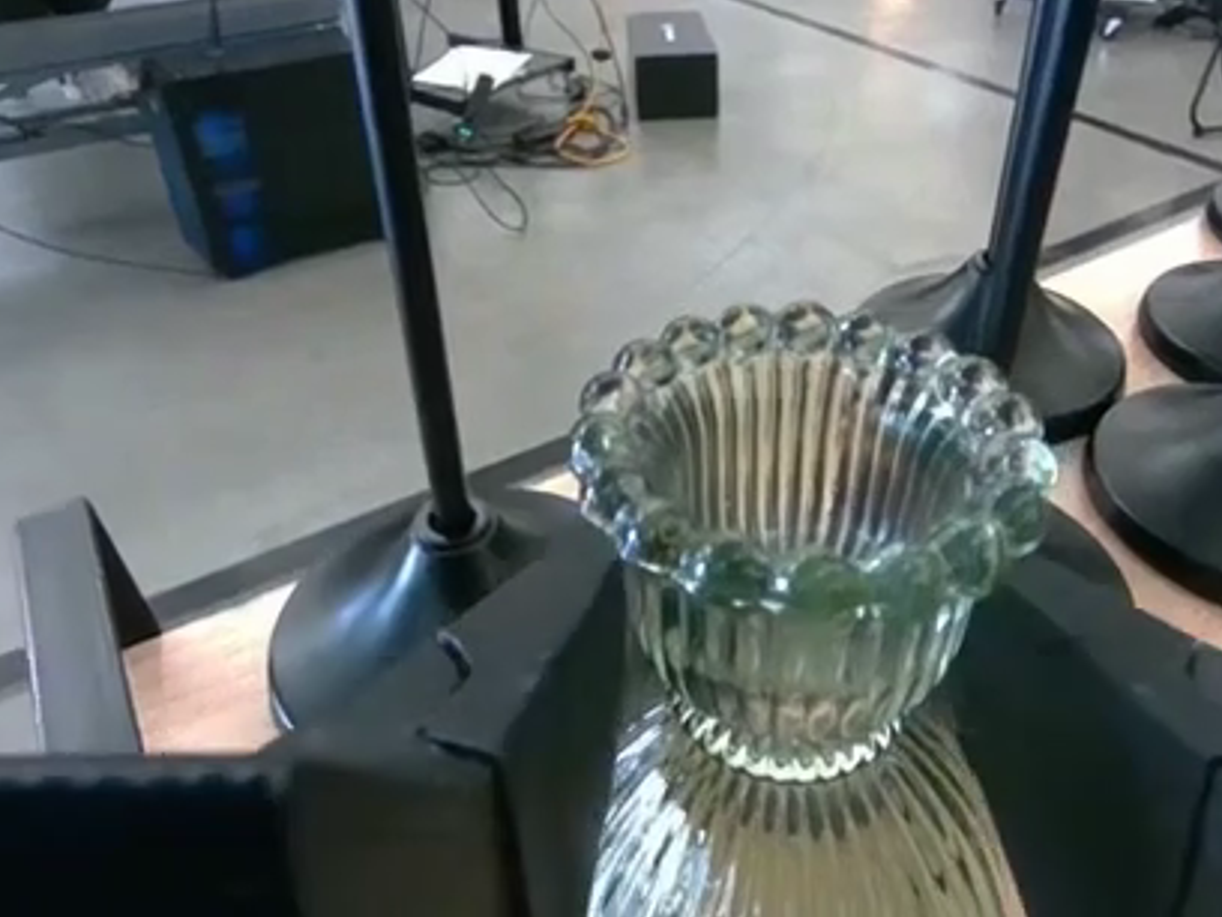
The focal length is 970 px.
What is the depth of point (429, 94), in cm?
297.1
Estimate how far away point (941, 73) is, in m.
3.456
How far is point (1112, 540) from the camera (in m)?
0.195
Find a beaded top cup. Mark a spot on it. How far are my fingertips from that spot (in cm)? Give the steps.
Where the fingertips would meet: at (787, 559), depth ≈ 11.0 cm
Beaded top cup: at (813, 459), depth ≈ 11.6 cm
Ahead = object depth − fingertip depth = 11.6 − 11.0 = 0.6 cm
Right of the fingertips ≈ 0.4 cm
Down from the fingertips ≈ -1.1 cm
Distance = √(ahead² + right² + down²) = √(0.6² + 0.4² + (-1.1)²) = 1.3 cm
